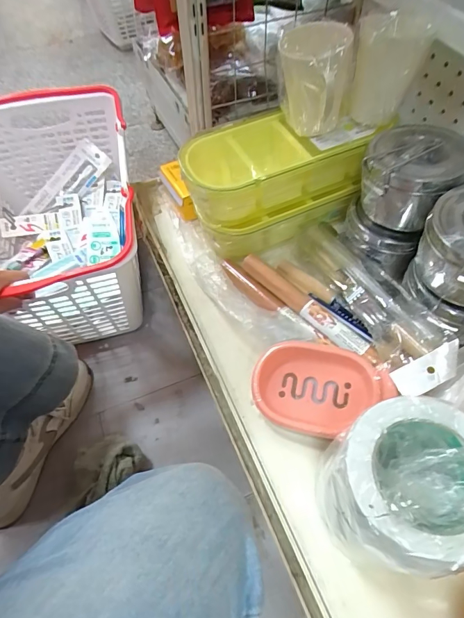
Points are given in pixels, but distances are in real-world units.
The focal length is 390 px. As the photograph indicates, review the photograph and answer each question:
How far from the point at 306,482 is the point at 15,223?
692mm

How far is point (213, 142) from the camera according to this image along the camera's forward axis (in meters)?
0.514

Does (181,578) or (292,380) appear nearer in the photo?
(181,578)

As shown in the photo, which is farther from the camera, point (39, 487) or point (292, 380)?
point (39, 487)

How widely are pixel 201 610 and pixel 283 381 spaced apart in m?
0.246

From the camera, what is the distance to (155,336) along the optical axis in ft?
2.299

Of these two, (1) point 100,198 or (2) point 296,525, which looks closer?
(2) point 296,525

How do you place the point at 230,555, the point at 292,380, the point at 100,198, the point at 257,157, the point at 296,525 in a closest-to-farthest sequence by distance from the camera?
1. the point at 230,555
2. the point at 296,525
3. the point at 292,380
4. the point at 257,157
5. the point at 100,198

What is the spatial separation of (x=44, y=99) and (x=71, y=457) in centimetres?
60.8

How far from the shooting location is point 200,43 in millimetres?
580

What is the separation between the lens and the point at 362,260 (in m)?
0.547

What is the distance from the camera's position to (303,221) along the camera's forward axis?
1.871 ft

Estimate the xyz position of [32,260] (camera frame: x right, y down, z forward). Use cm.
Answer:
(-36.3, -8.9, 71.2)

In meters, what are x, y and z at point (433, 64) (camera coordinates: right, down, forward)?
(0.253, -0.307, 0.492)

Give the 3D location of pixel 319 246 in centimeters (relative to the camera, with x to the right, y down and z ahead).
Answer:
(13.0, -9.4, 58.5)

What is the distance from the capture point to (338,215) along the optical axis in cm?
60.1

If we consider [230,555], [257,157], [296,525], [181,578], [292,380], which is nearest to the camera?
[181,578]

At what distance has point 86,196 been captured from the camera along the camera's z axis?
791 millimetres

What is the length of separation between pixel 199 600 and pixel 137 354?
444 millimetres

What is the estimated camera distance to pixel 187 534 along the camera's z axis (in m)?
0.313

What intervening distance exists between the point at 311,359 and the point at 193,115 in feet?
1.761

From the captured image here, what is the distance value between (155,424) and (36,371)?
0.713 ft

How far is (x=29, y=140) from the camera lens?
730 mm
